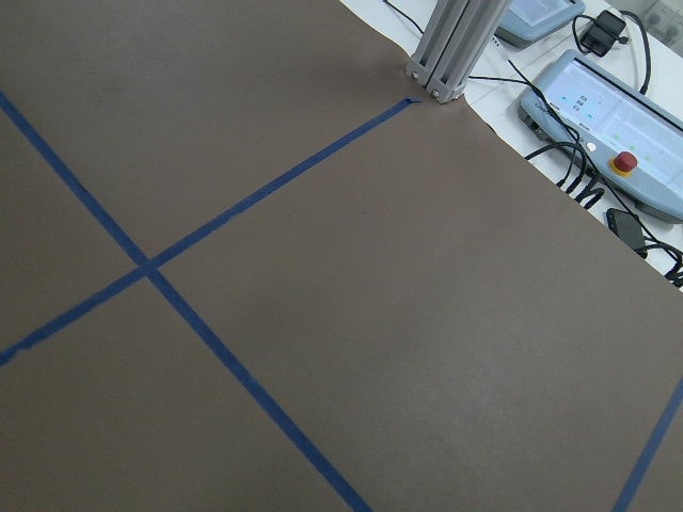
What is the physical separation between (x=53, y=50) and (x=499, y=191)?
18.58 inches

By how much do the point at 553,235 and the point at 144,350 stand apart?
40.8 cm

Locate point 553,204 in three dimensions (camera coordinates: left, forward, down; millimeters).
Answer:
(-230, 540, -55)

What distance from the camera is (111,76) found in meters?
0.480

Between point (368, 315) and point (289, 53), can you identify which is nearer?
point (368, 315)

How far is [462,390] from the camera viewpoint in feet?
1.335

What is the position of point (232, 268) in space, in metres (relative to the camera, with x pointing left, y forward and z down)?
(0.092, 0.411, 0.012)

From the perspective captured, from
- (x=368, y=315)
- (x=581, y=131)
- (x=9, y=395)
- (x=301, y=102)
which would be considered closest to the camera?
(x=9, y=395)

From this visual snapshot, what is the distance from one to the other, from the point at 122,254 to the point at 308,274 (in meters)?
0.151

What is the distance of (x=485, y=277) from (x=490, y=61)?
501 millimetres

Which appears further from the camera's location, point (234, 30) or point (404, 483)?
point (234, 30)

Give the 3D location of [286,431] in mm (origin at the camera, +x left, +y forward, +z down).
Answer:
(41, 358, 129)

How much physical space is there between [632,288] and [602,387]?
0.417 feet

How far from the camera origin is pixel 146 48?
510 mm

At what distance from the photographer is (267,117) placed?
19.78 inches

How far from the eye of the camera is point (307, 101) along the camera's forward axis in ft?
1.730

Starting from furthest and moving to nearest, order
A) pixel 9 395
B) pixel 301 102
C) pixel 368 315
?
1. pixel 301 102
2. pixel 368 315
3. pixel 9 395

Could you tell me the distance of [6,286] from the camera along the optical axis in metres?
0.360

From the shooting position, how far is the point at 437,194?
506mm

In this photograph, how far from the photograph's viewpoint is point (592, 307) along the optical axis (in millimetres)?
483

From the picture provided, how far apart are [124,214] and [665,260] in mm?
650

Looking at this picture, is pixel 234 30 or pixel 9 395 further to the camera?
pixel 234 30

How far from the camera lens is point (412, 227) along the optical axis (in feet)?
1.567
